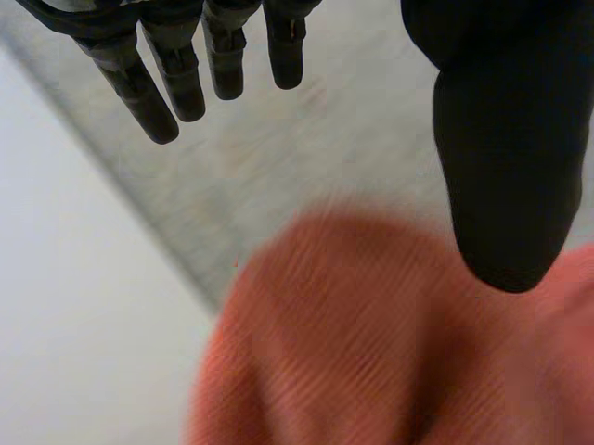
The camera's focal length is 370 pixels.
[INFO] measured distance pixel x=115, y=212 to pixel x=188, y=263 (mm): 134
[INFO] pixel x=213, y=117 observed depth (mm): 517
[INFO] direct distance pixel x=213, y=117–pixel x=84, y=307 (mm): 347
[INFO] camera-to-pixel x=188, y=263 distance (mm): 535
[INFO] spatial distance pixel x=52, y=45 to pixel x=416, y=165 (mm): 567
